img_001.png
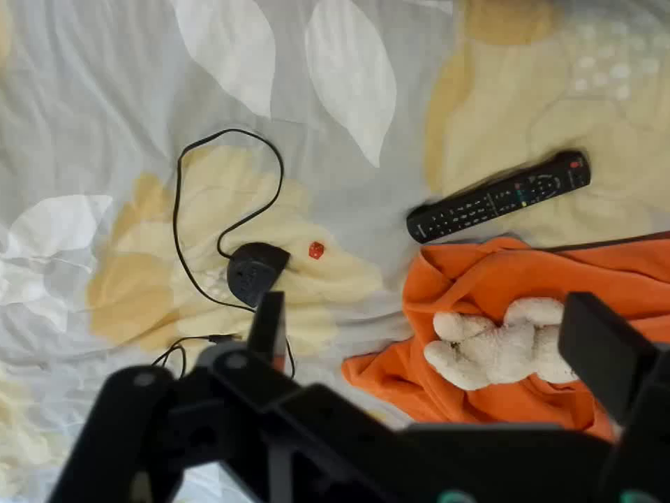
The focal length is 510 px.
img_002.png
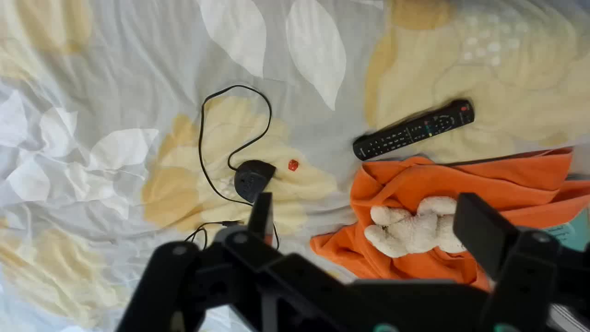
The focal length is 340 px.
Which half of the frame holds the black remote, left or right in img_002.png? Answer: right
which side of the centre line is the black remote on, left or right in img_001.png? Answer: right
